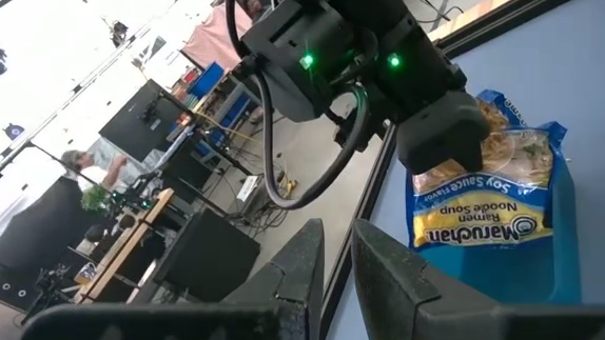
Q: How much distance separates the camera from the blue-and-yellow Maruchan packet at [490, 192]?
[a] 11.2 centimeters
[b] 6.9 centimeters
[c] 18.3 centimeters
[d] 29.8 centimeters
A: d
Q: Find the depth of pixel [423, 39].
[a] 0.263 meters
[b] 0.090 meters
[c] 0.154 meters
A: a
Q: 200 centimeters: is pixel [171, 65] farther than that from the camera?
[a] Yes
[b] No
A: a
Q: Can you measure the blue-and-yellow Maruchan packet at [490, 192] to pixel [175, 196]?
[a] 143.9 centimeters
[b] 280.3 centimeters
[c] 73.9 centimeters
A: b
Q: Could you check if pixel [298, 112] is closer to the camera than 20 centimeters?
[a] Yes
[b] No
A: b
